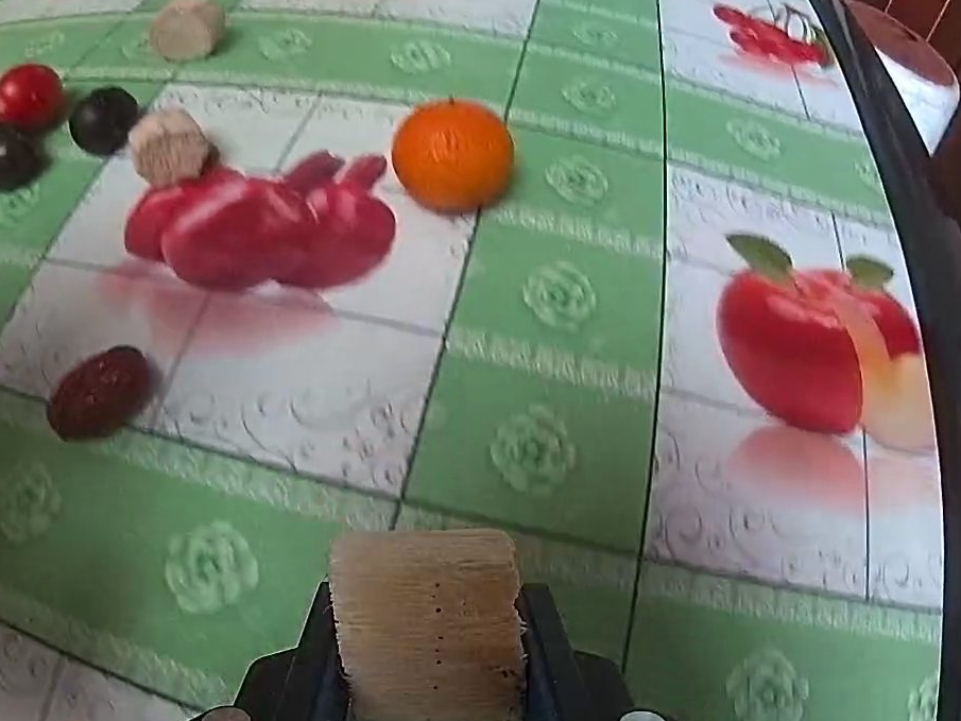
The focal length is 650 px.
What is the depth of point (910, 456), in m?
0.15
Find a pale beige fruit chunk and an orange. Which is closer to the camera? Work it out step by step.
Pale beige fruit chunk: at (428, 622), depth ≈ 9.5 cm
Orange: at (451, 152), depth ≈ 16.8 cm
Depths: 9.5 < 16.8
Closer: pale beige fruit chunk
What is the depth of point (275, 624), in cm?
13.8
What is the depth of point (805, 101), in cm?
22.6
